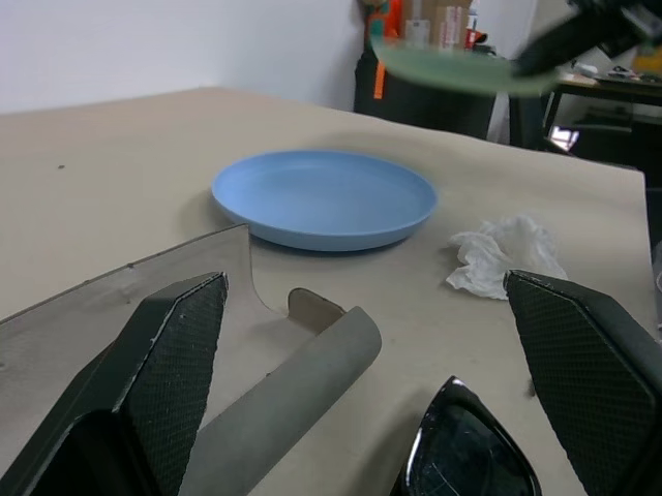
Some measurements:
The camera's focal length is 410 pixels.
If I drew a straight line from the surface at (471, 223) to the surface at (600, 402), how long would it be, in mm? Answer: 293 mm
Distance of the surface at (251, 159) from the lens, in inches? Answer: 15.9 in
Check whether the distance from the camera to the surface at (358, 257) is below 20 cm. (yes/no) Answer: no
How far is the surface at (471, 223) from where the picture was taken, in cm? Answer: 34.6 cm
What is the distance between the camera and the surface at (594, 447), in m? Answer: 0.068 m
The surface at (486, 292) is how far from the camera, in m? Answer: 0.260 m
